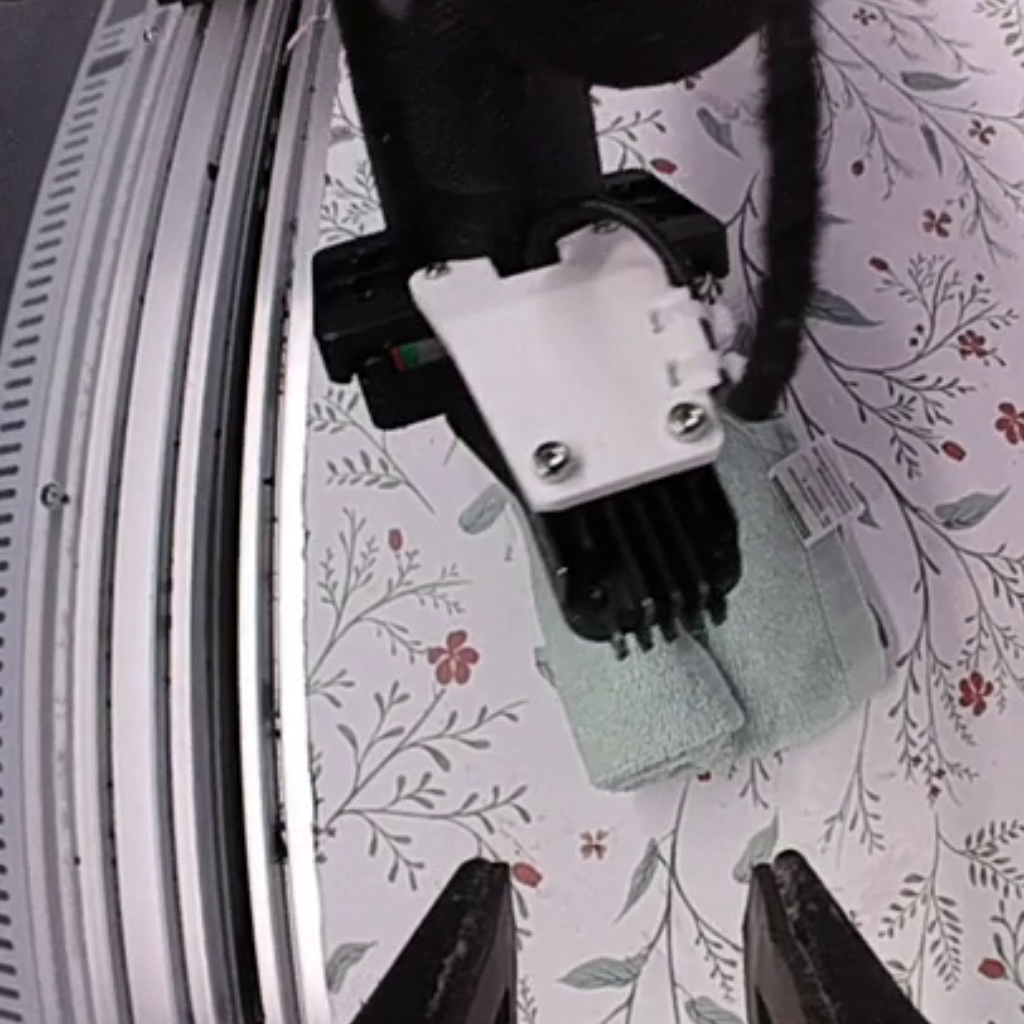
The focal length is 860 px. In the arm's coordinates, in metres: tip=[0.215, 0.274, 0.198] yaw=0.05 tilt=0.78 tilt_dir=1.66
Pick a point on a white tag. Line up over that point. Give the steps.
White tag: pixel (813, 482)
Going straight down, the gripper lands at: (653, 794)
Offset right in the picture ≈ 0.060 m
Offset up in the picture ≈ 0.108 m
Picture right, in the arm's axes = (cos(yaw), sin(yaw)) = (cos(0.05), sin(0.05)) = (0.999, 0.050)
Picture up, in the arm's axes = (-sin(yaw), cos(yaw)) = (-0.050, 0.999)
Move = offset right · picture right + offset up · picture up = 0.060 · (0.999, 0.050) + 0.108 · (-0.050, 0.999) = (0.055, 0.111) m
Goal = tip + move = (0.215, 0.274) + (0.055, 0.111) = (0.270, 0.385) m
Distance to move = √(0.055² + 0.111²) = 0.124 m
Lined up before the move (within 0.02 m)? 0.124 ≥ 0.02, so no
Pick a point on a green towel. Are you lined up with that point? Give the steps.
Green towel: pixel (775, 677)
Going straight down, the gripper lands at: (653, 794)
Offset right in the picture ≈ 0.042 m
Offset up in the picture ≈ 0.039 m
Picture right, in the arm's axes = (cos(yaw), sin(yaw)) = (cos(0.05), sin(0.05)) = (0.999, 0.050)
Picture up, in the arm's axes = (-sin(yaw), cos(yaw)) = (-0.050, 0.999)
Move = offset right · picture right + offset up · picture up = 0.042 · (0.999, 0.050) + 0.039 · (-0.050, 0.999) = (0.040, 0.041) m
Goal = tip + move = (0.215, 0.274) + (0.040, 0.041) = (0.255, 0.315) m
Distance to move = √(0.040² + 0.041²) = 0.057 m
Lined up (within 0.02 m)? 0.057 ≥ 0.02, so no
